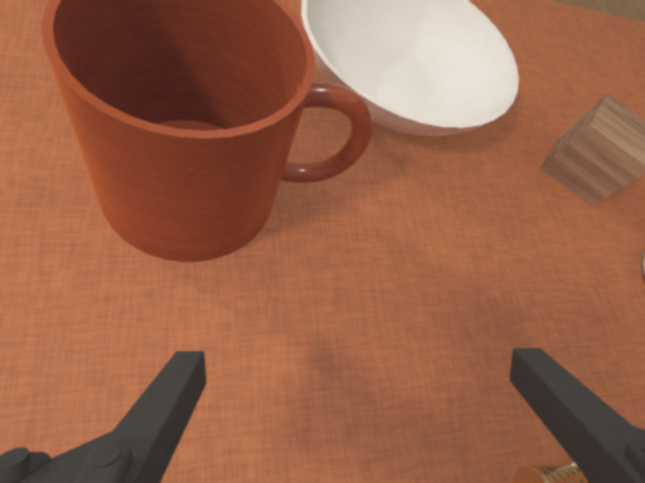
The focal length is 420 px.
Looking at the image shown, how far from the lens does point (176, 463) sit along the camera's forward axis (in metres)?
0.167

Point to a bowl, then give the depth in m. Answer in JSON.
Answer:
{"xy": [415, 61], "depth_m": 0.318}

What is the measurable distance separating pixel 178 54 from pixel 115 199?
7.8cm

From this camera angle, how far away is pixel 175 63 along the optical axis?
0.202 meters

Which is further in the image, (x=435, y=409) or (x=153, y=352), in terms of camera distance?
(x=435, y=409)

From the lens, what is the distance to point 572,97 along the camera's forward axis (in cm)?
36.1

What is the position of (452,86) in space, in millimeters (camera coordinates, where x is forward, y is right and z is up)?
(310, 95, 114)

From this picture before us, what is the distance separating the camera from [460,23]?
1.024ft

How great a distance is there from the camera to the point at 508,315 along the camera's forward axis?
24.1cm

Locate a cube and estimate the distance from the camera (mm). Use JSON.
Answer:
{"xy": [599, 151], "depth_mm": 276}

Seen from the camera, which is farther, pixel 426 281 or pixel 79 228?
pixel 426 281

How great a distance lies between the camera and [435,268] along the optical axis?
242mm

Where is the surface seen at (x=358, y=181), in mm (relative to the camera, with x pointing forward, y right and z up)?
(256, 22, 36)

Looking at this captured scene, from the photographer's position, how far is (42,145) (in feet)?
0.695

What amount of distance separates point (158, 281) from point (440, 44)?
265 mm

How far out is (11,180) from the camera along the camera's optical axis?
7.86 inches

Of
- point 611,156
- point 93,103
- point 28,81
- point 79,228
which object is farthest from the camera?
point 611,156

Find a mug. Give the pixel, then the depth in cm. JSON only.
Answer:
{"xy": [199, 89], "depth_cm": 21.9}

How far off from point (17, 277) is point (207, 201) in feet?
0.311

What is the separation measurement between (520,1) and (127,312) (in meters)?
0.448
